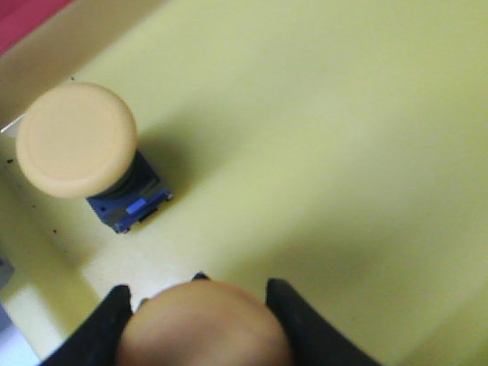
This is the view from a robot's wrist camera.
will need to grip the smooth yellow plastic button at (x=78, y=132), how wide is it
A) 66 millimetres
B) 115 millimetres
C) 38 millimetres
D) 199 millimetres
C
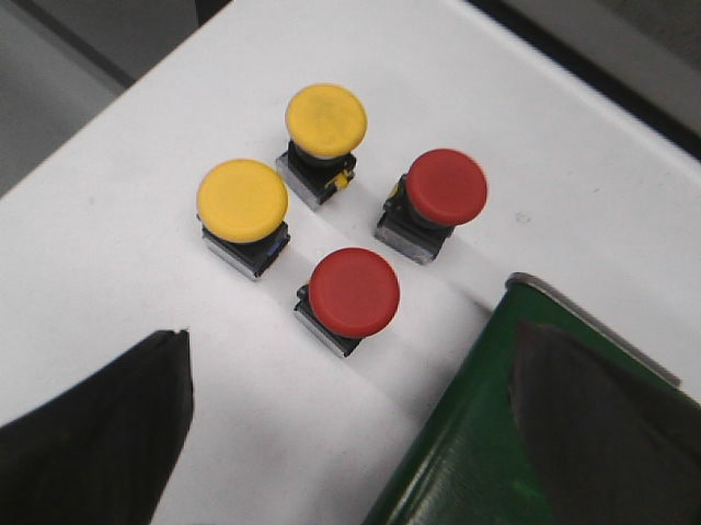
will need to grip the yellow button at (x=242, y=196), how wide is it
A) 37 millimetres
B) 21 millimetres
A
